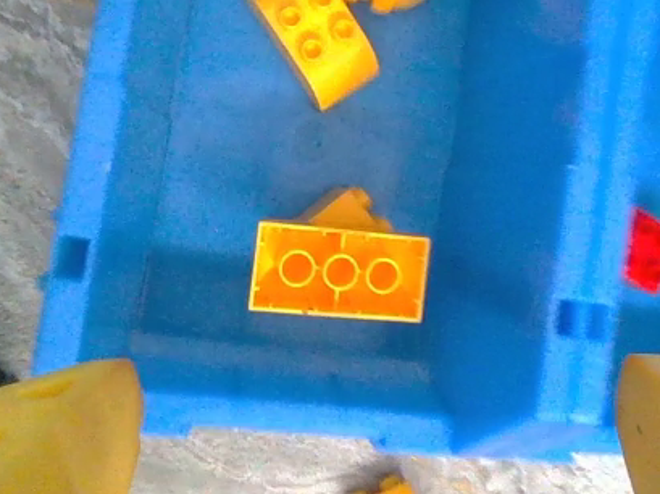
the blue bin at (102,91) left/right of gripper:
Left.
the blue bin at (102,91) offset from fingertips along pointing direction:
3.4 inches.
